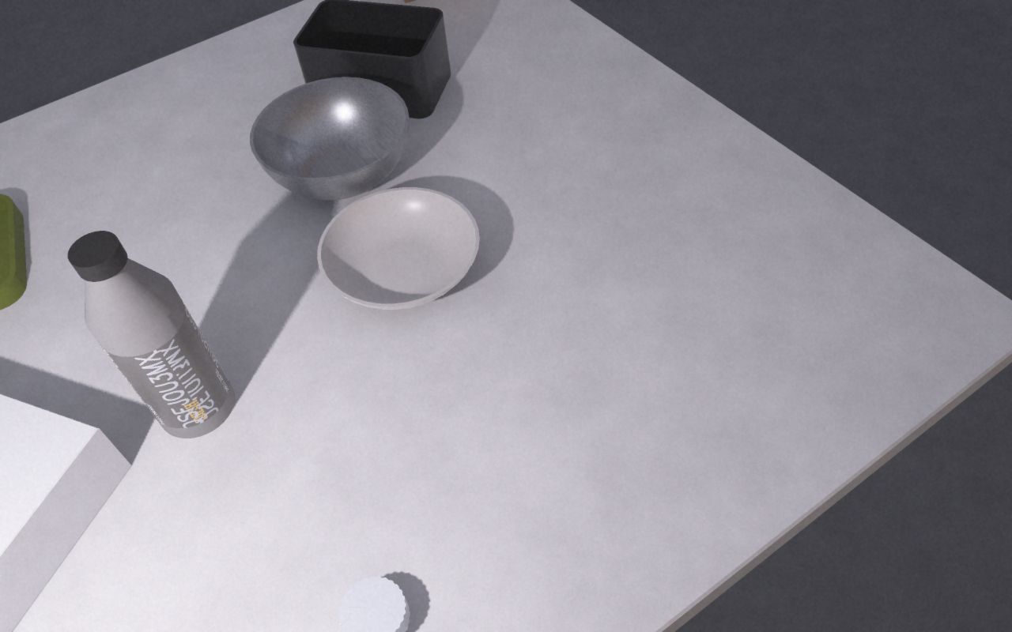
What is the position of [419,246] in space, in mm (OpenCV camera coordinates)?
(-75, -60, 718)

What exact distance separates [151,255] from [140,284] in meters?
0.239

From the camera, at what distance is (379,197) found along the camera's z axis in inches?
28.50

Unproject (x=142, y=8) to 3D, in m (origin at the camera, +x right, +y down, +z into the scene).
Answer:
(-0.967, -0.820, 2.214)

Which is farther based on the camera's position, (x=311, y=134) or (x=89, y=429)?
(x=311, y=134)

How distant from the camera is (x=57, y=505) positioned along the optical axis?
0.544m

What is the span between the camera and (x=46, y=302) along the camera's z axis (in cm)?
71.0

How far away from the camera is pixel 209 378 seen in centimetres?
59.1

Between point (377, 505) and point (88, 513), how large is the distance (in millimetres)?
200

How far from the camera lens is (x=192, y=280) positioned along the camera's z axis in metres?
0.715

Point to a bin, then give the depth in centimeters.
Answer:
(382, 38), 87.0 centimeters

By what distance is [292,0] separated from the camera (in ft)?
7.190

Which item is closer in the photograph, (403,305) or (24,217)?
(403,305)

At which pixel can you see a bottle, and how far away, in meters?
[151, 338], 0.529 meters

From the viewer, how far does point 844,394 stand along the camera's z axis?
1.986ft

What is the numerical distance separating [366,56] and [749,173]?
0.373 meters

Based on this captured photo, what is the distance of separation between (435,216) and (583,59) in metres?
0.279

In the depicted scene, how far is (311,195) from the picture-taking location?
0.726 m

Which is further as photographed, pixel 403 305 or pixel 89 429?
pixel 403 305
